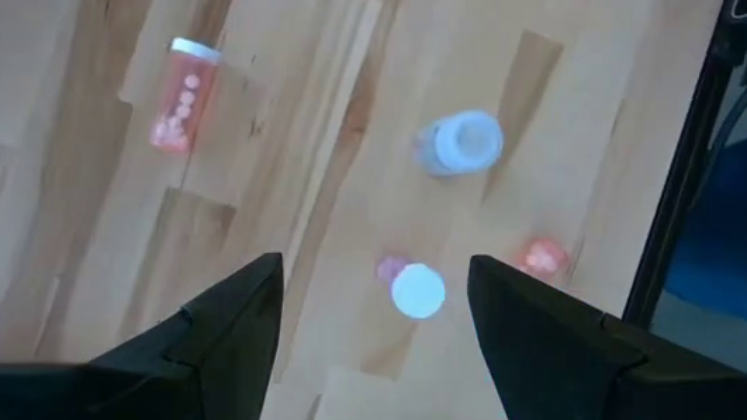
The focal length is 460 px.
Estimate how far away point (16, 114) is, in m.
0.266
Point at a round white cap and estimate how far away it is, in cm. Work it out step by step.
Pixel: (417, 287)
Edges: (400, 272), (437, 309)
Size in the image = √((437 - 400)² + (309 - 272)²) = 52 px
Actual size ≈ 2.7 cm
Distance = focal length · actual size / size in the image = 460 · 2.7 / 52 = 23.9 cm
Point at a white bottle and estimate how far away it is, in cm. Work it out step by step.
Pixel: (460, 142)
Edges: (455, 113), (463, 173)
Size in the image = √((463 - 455)² + (173 - 113)²) = 61 px
Actual size ≈ 3.2 cm
Distance = focal length · actual size / size in the image = 460 · 3.2 / 61 = 24.1 cm
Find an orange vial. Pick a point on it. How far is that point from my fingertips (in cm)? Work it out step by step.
Where the fingertips would meet: pixel (386, 277), depth ≈ 11.0 cm
Orange vial: pixel (194, 59), depth ≈ 26.1 cm
Ahead = object depth - fingertip depth = 26.1 - 11.0 = 15.1 cm
Right of the fingertips ≈ -9.6 cm
Down from the fingertips ≈ -9.9 cm
Total distance = √(ahead² + right² + down²) = √(15.1² + (-9.6)² + (-9.9)²) = 20.4 cm
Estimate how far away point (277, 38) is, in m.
0.283
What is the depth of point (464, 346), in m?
0.305
